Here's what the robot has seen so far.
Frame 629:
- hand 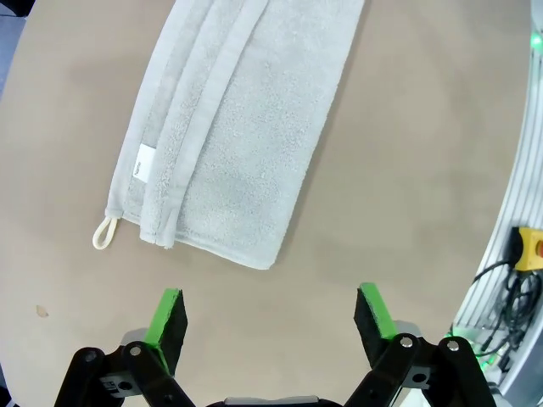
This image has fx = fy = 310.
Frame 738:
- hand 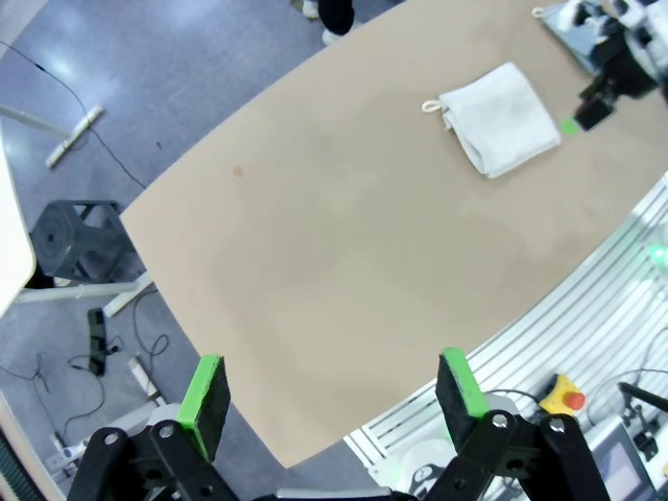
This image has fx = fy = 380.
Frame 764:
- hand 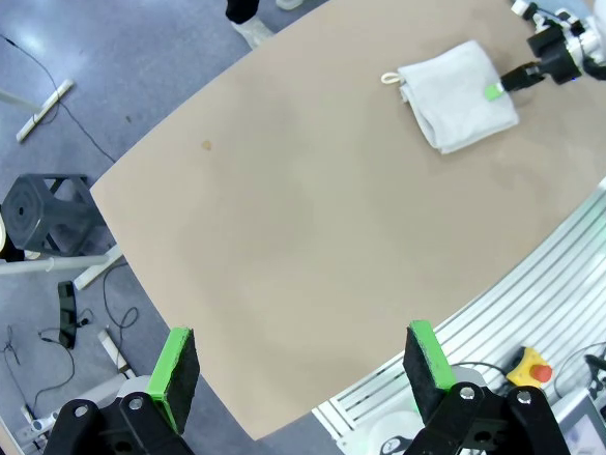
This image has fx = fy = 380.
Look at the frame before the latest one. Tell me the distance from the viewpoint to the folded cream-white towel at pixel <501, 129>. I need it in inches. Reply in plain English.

The distance from the camera to the folded cream-white towel at pixel <501, 129> is 23.8 in.

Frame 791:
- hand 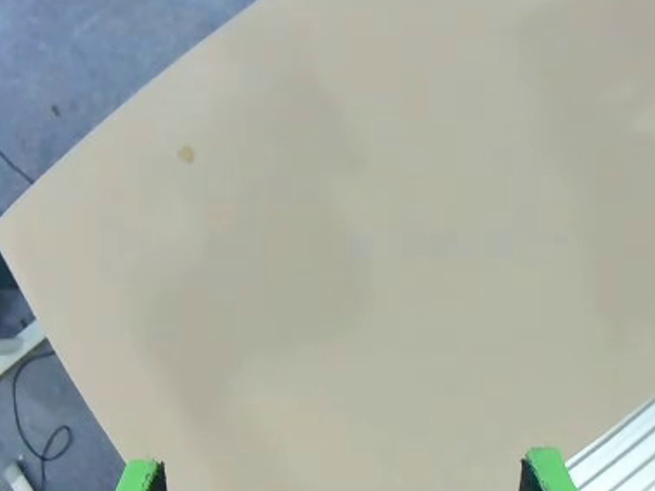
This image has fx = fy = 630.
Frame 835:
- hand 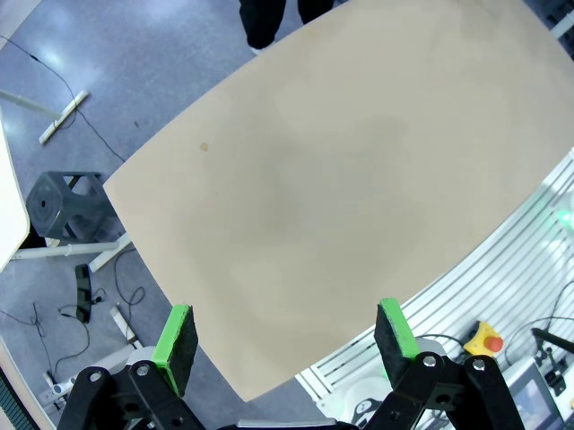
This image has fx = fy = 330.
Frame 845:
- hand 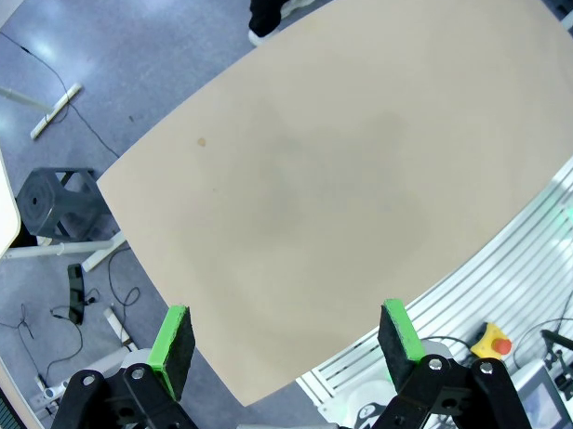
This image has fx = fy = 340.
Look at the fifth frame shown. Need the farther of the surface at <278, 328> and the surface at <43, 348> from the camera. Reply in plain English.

Out of the surface at <278, 328> and the surface at <43, 348>, the one further from the camera is the surface at <43, 348>.

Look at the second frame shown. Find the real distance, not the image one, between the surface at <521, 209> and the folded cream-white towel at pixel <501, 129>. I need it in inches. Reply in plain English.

Straight-line distance, the surface at <521, 209> to the folded cream-white towel at pixel <501, 129>: 5.7 in.

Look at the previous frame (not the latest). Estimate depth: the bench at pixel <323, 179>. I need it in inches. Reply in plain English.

Along the camera's viewing axis, the bench at pixel <323, 179> is 24.7 in out.

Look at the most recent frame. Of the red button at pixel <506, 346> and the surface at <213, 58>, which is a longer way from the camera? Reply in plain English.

For the red button at pixel <506, 346> versus the surface at <213, 58>, the deeper object is the surface at <213, 58>.

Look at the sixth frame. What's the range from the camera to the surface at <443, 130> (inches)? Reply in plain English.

The surface at <443, 130> sits 23.7 in from the camera.

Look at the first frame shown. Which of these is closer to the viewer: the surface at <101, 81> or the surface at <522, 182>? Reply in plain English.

Between the surface at <101, 81> and the surface at <522, 182>, the one closer to the camera is the surface at <101, 81>.

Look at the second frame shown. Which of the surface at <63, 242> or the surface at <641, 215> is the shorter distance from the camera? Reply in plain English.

Between the surface at <63, 242> and the surface at <641, 215>, the one closer to the camera is the surface at <641, 215>.

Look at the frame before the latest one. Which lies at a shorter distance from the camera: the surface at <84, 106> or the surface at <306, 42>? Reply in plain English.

Between the surface at <306, 42> and the surface at <84, 106>, the nearer to the camera turns out to be the surface at <306, 42>.

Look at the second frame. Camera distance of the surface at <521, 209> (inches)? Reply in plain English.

The range from the camera to the surface at <521, 209> is 23.5 in.

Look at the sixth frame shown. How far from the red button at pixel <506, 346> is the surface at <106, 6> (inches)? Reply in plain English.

The straight-line distance between the surface at <106, 6> and the red button at pixel <506, 346> is 106.3 in.

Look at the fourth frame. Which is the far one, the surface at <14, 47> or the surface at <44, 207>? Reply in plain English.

Of the surface at <14, 47> and the surface at <44, 207>, the more distant from the viewpoint is the surface at <14, 47>.

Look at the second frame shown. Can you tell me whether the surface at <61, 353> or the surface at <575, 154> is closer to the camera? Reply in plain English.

Checking the surface at <61, 353> against the surface at <575, 154>, the one with less depth is the surface at <575, 154>.

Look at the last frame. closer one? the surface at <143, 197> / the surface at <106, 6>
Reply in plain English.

Between the surface at <106, 6> and the surface at <143, 197>, the nearer to the camera turns out to be the surface at <143, 197>.

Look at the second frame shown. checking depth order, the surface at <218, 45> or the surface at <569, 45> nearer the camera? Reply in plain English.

Comparing the surface at <218, 45> with the surface at <569, 45>, the nearer to the camera is the surface at <569, 45>.

